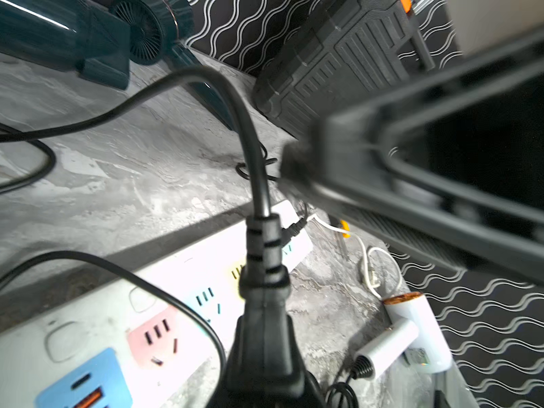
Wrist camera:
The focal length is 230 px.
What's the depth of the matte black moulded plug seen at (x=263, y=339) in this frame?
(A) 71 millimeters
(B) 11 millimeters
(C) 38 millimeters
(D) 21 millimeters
A
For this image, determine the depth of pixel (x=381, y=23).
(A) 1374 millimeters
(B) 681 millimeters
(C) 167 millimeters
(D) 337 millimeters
D
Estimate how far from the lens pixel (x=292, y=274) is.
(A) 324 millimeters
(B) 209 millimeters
A
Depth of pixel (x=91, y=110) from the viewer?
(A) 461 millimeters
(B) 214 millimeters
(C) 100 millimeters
B
